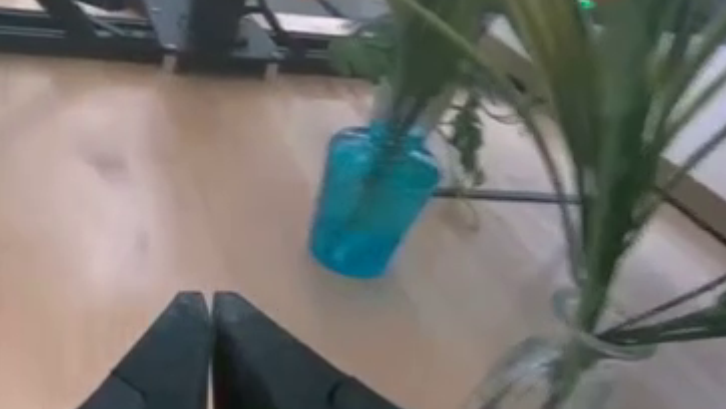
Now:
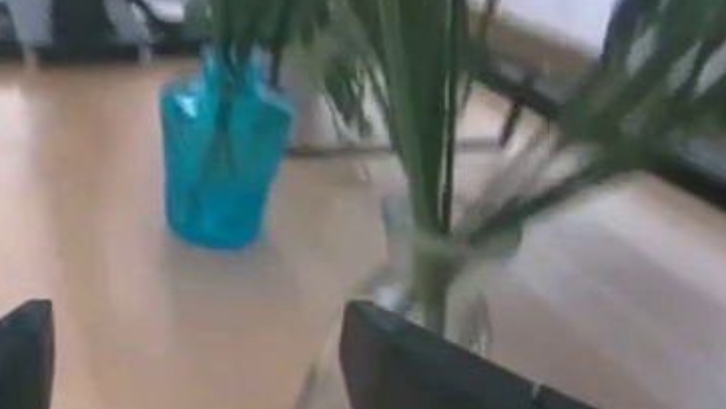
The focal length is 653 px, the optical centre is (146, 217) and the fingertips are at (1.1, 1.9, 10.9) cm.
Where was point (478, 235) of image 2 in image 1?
[625, 339]
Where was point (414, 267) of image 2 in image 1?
[568, 349]
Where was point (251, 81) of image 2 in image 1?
[409, 145]
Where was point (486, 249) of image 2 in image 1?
[630, 353]
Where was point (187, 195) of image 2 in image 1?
[332, 228]
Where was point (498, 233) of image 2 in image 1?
[647, 342]
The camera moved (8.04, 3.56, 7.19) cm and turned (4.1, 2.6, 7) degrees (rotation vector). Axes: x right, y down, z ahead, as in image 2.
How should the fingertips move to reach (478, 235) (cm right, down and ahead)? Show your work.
Same point in image 1: (625, 339)
Lens distortion: small
Without the rotation = (625, 339) rotated by (-4.1, -2.6, -7) degrees = (600, 326)
Disparity in x = 600 - 478 = 122 px
Pixels from centre = 600 - 146 = 454 px
Depth = (focal length · move right - pixels from centre · move ahead) / disparity = (653 · 8.04 - 454 · 7.19) / 122 = (5250.12 - 3264.26) / 122 = 1985.86 / 122 = 16.3 cm
Right of the camera = (x - centre x) · depth / focal length = (478 - 146) · 16.3 / 653 = 8.3 cm
Down from the camera = (y - centre y) · depth / focal length = (235 - 217) · 16.3 / 653 = 0.4 cm
From the fingertips = (right, down, depth) - fingertips = (8.3, 0.4, 16.3) - (1.1, 1.9, 10.9) = (7.2, -1.5, 5.4) cm
Is that point where the fingertips would close? no
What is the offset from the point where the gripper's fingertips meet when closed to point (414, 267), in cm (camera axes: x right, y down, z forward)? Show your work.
Same point in image 1: (568, 349)
Lens distortion: small
Without the rotation = (568, 349) rotated by (-4.1, -2.6, -7) degrees = (548, 344)
Disparity in x = 548 - 414 = 134 px
Pixels from centre = 548 - 146 = 402 px
Depth = (focal length · move right - pixels from centre · move ahead) / disparity = (653 · 8.04 - 402 · 7.19) / 134 = (5250.12 - 2890.38) / 134 = 2359.74 / 134 = 17.6 cm
Right of the camera = (x - centre x) · depth / focal length = (414 - 146) · 17.6 / 653 = 7.2 cm
Down from the camera = (y - centre y) · depth / focal length = (267 - 217) · 17.6 / 653 = 1.3 cm
From the fingertips = (right, down, depth) - fingertips = (7.2, 1.3, 17.6) - (1.1, 1.9, 10.9) = (6.1, -0.6, 6.7) cm
Is that point where the fingertips would close? no
